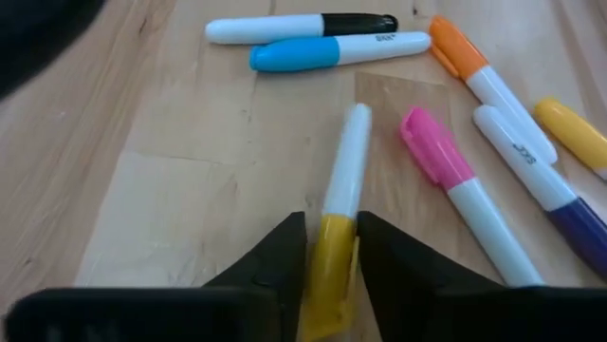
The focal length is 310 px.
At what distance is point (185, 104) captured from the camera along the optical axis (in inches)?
4.19

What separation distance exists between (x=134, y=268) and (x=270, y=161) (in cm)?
5.0

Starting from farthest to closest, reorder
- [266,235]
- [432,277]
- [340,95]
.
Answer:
[340,95] → [266,235] → [432,277]

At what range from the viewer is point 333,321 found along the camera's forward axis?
8.2 cm

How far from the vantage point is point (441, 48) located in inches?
5.15

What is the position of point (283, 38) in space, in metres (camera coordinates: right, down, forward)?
(-0.009, -0.052, 0.118)

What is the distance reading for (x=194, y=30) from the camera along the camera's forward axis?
0.118 meters

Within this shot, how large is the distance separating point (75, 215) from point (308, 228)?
69 mm

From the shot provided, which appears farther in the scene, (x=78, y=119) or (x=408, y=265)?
(x=78, y=119)

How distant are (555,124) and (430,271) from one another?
0.102 meters

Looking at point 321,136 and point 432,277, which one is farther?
point 321,136

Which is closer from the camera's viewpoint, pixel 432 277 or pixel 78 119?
pixel 432 277

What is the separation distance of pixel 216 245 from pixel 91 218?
3.7 centimetres

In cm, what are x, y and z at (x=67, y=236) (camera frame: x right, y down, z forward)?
(-6.8, 1.8, 8.7)

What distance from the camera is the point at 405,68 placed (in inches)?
4.85

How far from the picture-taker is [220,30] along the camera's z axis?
115 millimetres

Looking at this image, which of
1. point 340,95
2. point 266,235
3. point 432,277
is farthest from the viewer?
point 340,95

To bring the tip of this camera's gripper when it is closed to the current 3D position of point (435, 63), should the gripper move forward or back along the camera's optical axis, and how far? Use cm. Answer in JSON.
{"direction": "forward", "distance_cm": 2.1}

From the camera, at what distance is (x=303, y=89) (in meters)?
0.110

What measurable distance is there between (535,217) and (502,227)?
0.021 m

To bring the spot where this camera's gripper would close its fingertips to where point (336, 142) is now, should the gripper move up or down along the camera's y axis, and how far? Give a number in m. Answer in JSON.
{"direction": "up", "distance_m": 0.030}

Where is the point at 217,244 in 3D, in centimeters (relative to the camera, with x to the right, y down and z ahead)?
(-2.6, 2.1, 9.2)

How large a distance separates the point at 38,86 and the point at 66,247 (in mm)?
57

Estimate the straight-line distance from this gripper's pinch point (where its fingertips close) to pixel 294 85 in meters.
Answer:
0.053

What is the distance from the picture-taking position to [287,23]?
0.117 metres

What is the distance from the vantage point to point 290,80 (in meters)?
0.111

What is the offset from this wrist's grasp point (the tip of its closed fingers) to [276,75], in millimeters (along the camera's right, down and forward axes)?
(-21, -55, 2)
